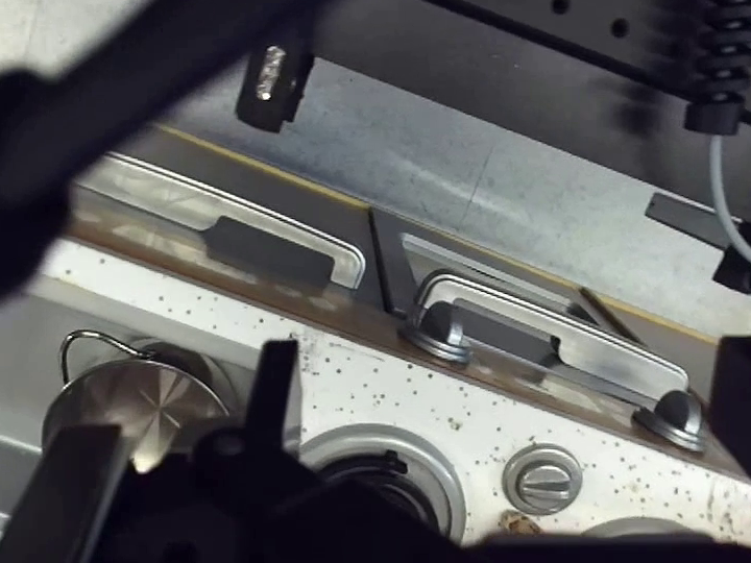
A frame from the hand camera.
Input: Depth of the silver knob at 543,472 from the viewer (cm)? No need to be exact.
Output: 53 centimetres
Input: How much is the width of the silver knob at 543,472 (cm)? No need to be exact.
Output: 5 centimetres
